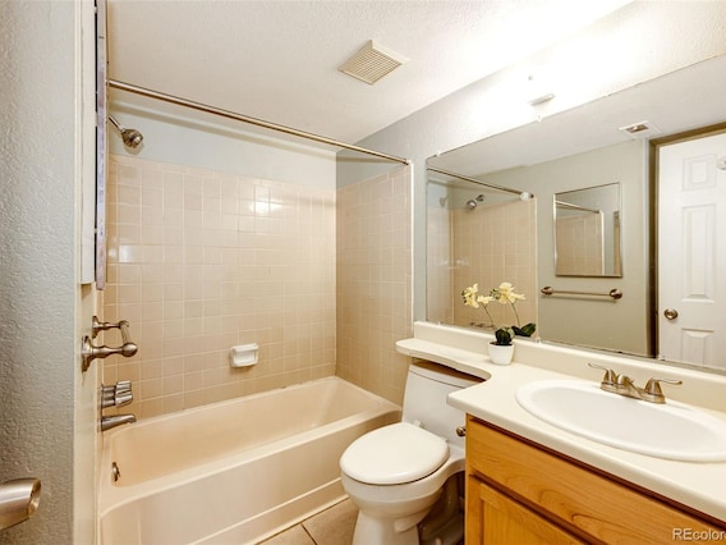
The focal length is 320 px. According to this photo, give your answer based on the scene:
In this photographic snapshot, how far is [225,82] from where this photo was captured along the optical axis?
1587mm

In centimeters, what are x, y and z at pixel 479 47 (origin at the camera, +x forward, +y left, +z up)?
(138, -49, 94)

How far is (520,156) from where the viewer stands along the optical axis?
1500mm

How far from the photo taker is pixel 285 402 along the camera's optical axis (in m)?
2.23

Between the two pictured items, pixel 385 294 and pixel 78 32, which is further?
pixel 385 294

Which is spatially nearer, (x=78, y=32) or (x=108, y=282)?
(x=78, y=32)

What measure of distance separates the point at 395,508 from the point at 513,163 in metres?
1.53

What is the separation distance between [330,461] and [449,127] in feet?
6.23

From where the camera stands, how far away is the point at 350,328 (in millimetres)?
2414

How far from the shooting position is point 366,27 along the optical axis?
1246 mm

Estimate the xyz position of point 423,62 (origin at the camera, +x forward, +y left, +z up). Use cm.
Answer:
(146, -27, 95)

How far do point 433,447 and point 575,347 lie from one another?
693 millimetres

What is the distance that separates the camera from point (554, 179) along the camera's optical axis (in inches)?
55.6

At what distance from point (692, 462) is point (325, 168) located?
238 cm

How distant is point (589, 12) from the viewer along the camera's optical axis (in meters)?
1.20

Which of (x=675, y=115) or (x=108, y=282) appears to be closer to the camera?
(x=675, y=115)

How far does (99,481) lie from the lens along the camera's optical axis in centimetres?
117

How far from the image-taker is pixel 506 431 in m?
0.93

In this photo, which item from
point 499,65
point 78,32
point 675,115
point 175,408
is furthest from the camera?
point 175,408

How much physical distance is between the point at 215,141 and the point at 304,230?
83 centimetres

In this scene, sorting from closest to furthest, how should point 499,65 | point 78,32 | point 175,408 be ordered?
1. point 78,32
2. point 499,65
3. point 175,408

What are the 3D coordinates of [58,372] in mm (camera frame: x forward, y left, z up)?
(424, 425, -140)

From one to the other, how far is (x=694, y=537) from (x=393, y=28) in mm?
1657
